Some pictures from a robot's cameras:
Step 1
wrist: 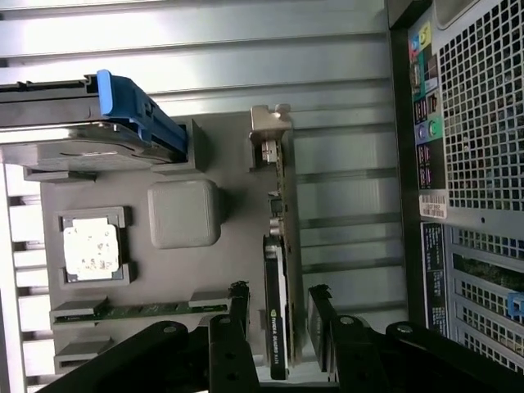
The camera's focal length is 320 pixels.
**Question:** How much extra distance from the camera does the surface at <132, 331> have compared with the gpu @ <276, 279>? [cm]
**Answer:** around 6.9 cm

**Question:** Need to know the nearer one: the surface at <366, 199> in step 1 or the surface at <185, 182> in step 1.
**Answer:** the surface at <185, 182> in step 1

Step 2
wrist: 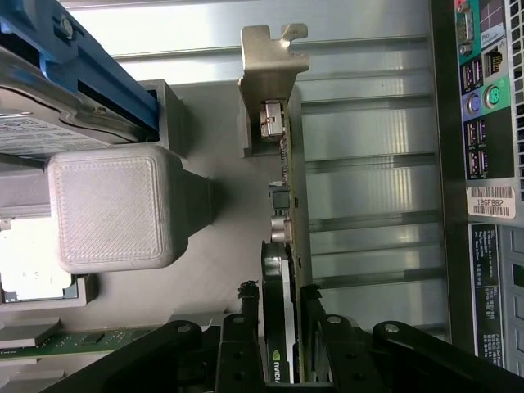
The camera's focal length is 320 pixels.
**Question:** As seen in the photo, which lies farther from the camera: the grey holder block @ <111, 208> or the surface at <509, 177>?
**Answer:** the surface at <509, 177>

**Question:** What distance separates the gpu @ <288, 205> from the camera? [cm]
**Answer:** around 13.7 cm

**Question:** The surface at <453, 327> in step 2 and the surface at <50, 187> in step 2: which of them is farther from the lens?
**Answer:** the surface at <453, 327> in step 2

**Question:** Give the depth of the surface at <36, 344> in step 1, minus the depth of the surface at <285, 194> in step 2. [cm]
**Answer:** 14.3 cm

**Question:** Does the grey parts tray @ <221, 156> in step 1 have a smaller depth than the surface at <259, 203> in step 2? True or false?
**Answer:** false

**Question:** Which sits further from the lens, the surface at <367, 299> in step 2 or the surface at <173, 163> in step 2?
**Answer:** the surface at <367, 299> in step 2

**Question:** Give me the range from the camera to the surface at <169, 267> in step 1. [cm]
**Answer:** around 27.4 cm

